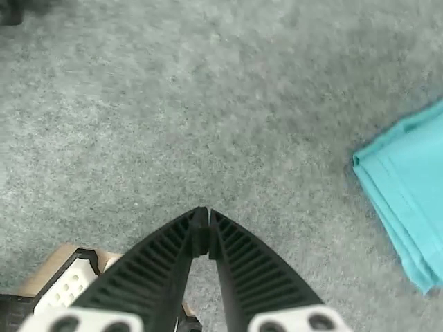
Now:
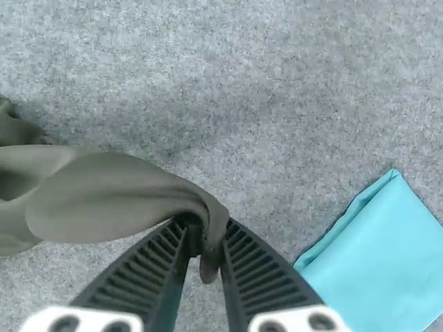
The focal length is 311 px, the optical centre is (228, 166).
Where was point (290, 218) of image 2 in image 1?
[402, 73]
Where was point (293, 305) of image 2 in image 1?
on the gripper
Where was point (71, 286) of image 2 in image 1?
[125, 92]
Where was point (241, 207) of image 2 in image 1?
[348, 42]
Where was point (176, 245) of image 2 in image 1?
on the gripper
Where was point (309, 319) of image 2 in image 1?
on the gripper
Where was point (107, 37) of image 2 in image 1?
out of view
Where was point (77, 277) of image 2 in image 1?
[133, 83]
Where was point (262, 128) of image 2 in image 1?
out of view
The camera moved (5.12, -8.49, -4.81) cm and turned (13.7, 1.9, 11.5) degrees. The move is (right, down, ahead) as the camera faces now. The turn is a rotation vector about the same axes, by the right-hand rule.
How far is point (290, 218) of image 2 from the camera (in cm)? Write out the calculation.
In image 1: (402, 73)
Lens distortion: small
Without the rotation = (402, 73) rotated by (-13.7, -1.9, -11.5) degrees = (367, 121)
Disparity in y = 121 - 218 = -97 px
Pixels from centre = 121 - 166 = -45 px
Depth = (focal length * move down - pixels from centre * move ahead) / disparity = (311 * (-8.49) - (-45) * (-4.81)) / (-97) = (-2640.39 - 216.45) / (-97) = -2856.84 / (-97) = 29.5 cm
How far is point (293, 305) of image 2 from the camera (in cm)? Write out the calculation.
In image 1: it moves with the camera, so can't triangulate
Estimated depth ~ 8.3 cm
